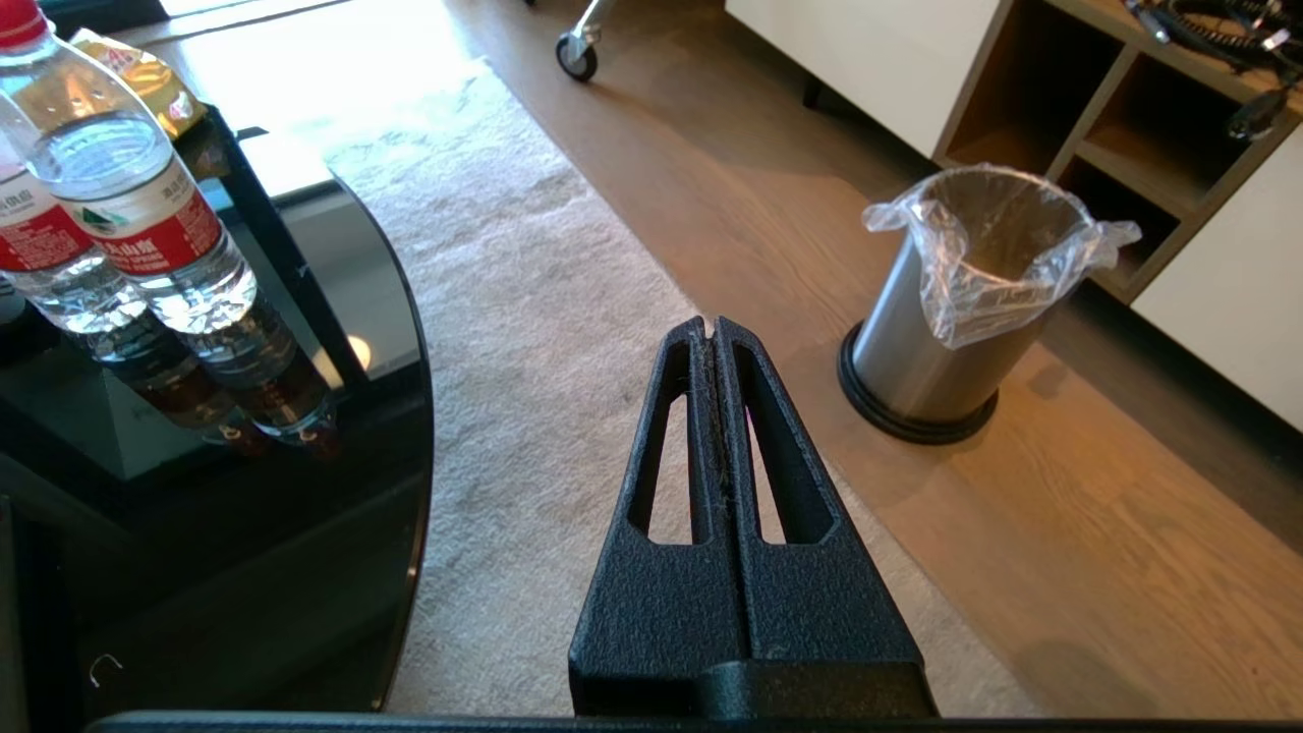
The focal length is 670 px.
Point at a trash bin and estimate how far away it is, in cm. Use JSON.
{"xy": [1006, 242], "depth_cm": 83.3}
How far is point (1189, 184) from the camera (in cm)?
83.2
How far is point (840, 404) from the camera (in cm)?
96.4
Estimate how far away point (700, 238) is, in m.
1.166
